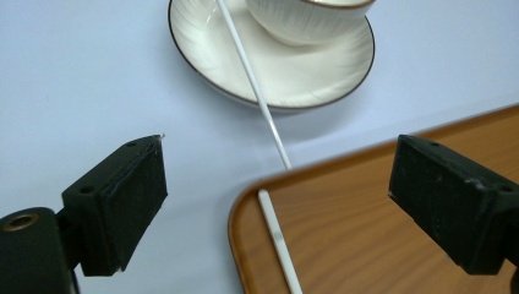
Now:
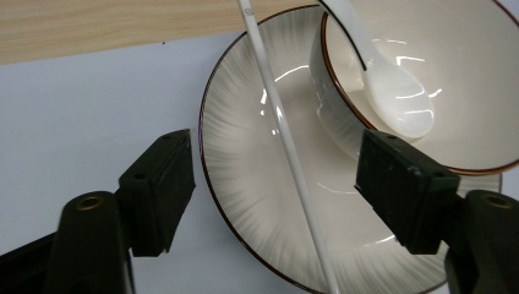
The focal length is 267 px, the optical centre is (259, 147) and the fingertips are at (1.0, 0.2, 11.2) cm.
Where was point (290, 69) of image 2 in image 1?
out of view
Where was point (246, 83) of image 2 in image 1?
[202, 2]
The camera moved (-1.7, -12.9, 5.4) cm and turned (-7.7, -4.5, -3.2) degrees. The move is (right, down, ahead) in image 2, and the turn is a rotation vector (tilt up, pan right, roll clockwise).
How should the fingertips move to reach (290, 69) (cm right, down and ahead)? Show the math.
Same point in image 1: out of view, so can't triangulate
Depth by eye ≈ 18.5 cm
Right of the camera = (x − centre x) × depth / focal length = (290 − 259) × 18.5 / 267 = 2.1 cm
Down from the camera = (y − centre y) × depth / focal length = (69 − 147) × 18.5 / 267 = -5.4 cm
From the fingertips = (right, down, depth) − fingertips = (2.1, -5.4, 18.5) − (1.0, 0.2, 11.2) = (1.1, -5.6, 7.3) cm
If I closed now, would that point be between the fingertips? no
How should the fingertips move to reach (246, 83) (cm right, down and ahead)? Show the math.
Same point in image 1: (202, 2)
Lens distortion: small
With the camera's turn undone = (202, 2) rotated by (7.7, 4.5, 3.2) degrees = (229, -49)
Disparity in y = -49 − 83 = -132 px
Pixels from centre = -49 − 147 = -196 px
Depth = (focal length × move down − pixels from centre × move ahead) / disparity = (267 × (-12.9) − (-196) × 5.4) / (-132) = (-3444.3 − (-1058.4)) / (-132) = -2385.9 / (-132) = 18.1 cm
Right of the camera = (x − centre x) × depth / focal length = (246 − 259) × 18.1 / 267 = -0.9 cm
Down from the camera = (y − centre y) × depth / focal length = (83 − 147) × 18.1 / 267 = -4.3 cm
From the fingertips = (right, down, depth) − fingertips = (-0.9, -4.3, 18.1) − (1.0, 0.2, 11.2) = (-1.9, -4.5, 6.9) cm
If I closed now, would that point be between the fingertips? no
